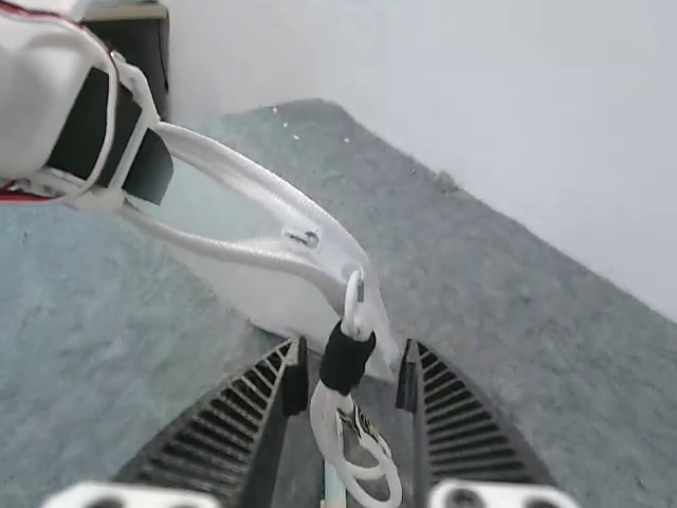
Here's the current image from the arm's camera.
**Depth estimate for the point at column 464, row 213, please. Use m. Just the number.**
0.501

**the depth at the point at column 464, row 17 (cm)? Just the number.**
46.3

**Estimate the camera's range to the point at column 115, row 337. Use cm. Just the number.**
33.6

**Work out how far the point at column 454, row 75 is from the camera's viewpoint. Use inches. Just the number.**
19.4

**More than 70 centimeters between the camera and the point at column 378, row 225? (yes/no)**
no

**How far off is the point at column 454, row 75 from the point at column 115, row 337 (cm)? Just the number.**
39.7

